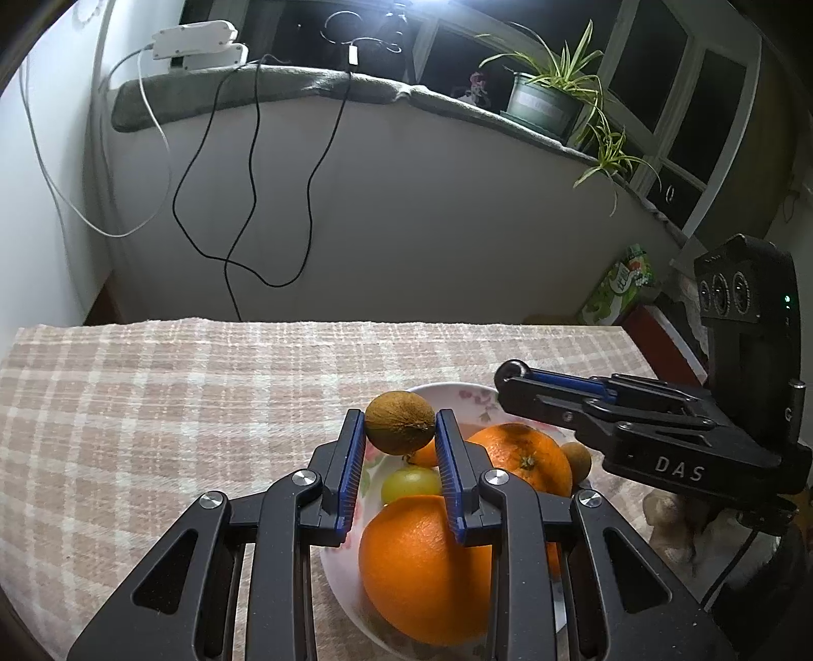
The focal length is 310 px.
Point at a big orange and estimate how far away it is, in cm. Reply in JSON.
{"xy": [427, 583], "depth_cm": 8.3}
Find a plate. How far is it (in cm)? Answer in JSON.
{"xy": [475, 407], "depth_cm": 20.3}
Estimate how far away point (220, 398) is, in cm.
18.2
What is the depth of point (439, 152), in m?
0.420
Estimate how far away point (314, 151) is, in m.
0.363
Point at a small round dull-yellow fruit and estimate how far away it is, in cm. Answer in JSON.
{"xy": [399, 421], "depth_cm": 10.8}
